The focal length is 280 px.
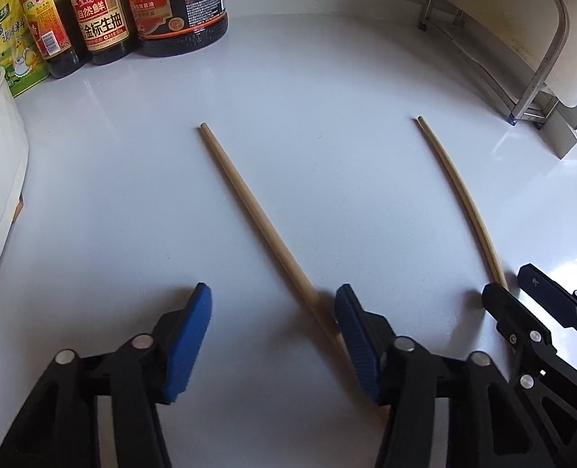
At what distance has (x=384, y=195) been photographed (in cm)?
15.7

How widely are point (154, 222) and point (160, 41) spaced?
197mm

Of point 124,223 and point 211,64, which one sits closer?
point 124,223

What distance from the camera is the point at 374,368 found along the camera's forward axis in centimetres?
7.2

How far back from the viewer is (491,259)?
14.1cm

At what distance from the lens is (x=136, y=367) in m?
0.062

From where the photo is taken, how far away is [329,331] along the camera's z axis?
0.397ft

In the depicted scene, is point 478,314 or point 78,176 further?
point 78,176

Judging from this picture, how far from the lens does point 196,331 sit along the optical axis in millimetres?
94

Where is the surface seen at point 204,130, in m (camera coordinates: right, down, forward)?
(-0.055, -0.069, 0.167)

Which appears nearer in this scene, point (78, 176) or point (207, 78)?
point (78, 176)

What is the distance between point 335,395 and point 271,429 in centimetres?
3.3

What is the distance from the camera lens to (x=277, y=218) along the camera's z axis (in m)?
0.146

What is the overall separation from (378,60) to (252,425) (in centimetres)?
30.7

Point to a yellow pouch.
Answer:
[6, 45]

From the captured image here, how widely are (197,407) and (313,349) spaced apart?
61mm

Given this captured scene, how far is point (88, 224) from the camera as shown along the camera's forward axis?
13.6 cm

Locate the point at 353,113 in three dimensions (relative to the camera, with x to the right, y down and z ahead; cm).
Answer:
(4.9, -8.8, 18.6)
